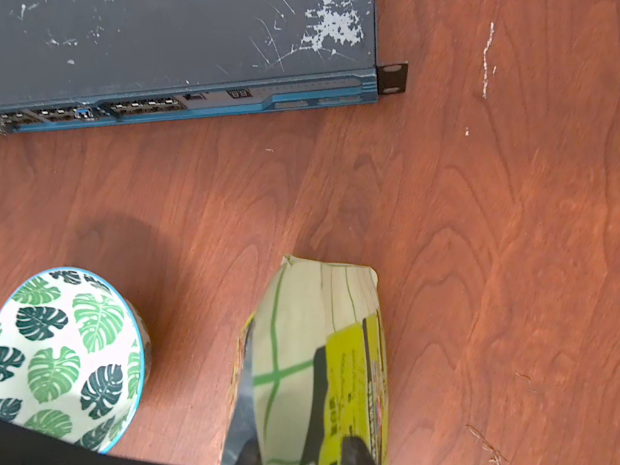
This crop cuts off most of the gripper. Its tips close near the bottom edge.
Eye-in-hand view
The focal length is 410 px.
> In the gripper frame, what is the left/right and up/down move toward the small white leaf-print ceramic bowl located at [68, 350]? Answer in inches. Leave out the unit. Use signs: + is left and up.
[7.6, -5.3]
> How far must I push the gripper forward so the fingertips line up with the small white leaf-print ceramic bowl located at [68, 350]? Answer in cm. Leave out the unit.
18.4
